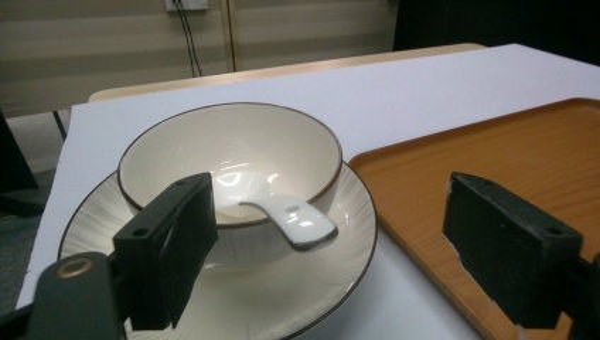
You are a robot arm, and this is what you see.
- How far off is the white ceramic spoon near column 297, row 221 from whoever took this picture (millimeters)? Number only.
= 112
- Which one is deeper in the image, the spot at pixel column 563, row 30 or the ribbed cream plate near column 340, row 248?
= spot at pixel column 563, row 30
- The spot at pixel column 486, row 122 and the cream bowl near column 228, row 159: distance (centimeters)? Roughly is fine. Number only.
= 28
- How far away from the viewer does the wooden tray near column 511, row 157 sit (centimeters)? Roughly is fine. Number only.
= 29
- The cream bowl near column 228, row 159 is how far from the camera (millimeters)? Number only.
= 217
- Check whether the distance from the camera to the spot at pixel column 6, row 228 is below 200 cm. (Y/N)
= Y.
